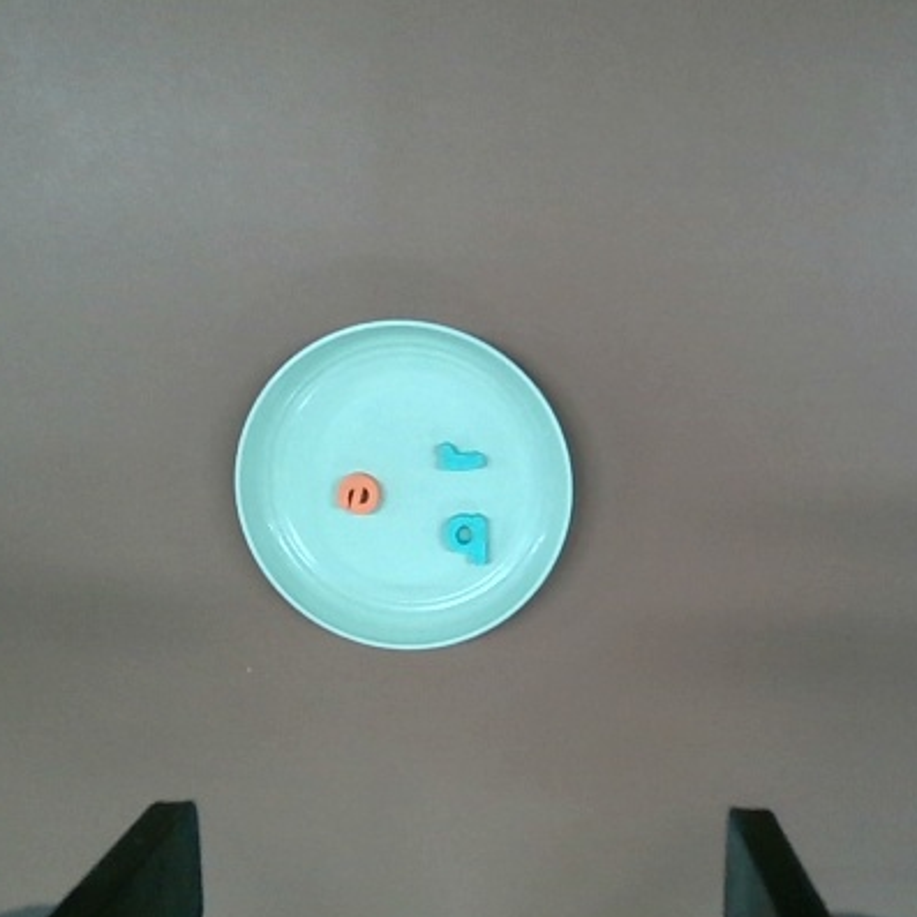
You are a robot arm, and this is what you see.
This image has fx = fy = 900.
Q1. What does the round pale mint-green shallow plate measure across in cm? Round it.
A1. About 20 centimeters.

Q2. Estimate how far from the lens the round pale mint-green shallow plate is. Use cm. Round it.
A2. It's roughly 53 centimeters from the lens.

